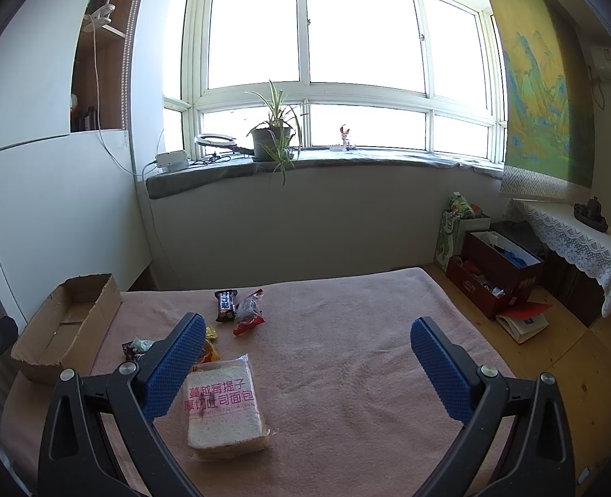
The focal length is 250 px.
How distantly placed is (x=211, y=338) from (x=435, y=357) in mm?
328

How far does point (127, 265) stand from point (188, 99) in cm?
113.6

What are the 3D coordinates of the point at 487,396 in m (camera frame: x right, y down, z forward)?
(0.054, 0.044, 0.049)

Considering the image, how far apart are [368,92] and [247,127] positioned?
2.713 feet

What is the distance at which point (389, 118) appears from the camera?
146.6 centimetres

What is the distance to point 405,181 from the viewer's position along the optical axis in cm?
83.8

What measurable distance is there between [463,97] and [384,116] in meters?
0.79

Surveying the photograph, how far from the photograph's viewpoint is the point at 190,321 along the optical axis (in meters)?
0.10

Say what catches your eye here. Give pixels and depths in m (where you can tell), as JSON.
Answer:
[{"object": "box", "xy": [63, 322]}, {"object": "bread pack", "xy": [224, 406], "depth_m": 0.201}]

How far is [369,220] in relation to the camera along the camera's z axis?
0.88 m

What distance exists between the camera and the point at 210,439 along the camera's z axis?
16.7 cm

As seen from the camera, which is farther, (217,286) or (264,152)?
(217,286)

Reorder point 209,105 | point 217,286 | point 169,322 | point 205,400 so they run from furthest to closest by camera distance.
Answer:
1. point 209,105
2. point 217,286
3. point 169,322
4. point 205,400

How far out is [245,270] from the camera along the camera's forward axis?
2.946ft

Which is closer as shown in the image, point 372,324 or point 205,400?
point 205,400

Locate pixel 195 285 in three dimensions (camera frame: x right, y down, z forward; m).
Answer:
(-0.433, 0.145, 0.899)

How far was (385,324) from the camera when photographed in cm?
35.1

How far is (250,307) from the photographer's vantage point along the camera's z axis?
0.35m
